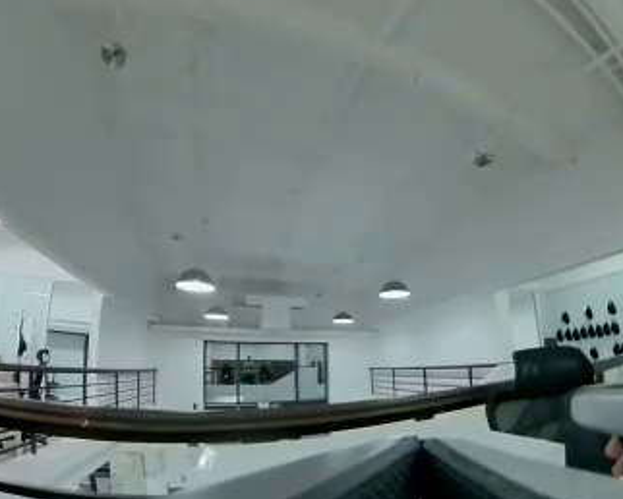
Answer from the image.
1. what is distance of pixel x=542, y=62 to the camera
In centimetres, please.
~186.8 centimetres
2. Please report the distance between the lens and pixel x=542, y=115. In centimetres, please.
~235.4 centimetres
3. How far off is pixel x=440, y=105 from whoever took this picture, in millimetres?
~2646 millimetres
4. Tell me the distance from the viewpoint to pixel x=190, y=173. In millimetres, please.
~3853 millimetres
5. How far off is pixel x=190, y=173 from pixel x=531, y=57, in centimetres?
~391.8 centimetres
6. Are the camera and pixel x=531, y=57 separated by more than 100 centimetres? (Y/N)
Y
